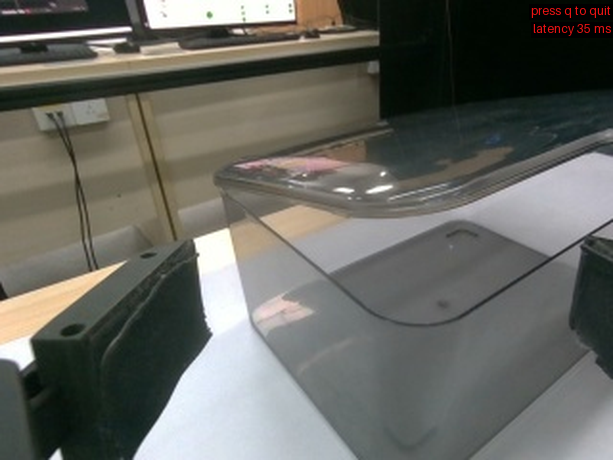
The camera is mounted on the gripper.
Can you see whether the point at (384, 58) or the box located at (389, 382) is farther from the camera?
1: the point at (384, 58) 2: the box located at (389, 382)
1
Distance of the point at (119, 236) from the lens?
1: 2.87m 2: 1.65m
2
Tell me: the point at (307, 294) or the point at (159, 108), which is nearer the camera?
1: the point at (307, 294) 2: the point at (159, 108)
1
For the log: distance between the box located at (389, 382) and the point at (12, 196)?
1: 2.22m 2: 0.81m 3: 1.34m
3
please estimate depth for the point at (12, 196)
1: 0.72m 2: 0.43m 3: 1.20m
3
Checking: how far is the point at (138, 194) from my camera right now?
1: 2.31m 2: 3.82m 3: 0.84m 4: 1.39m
4
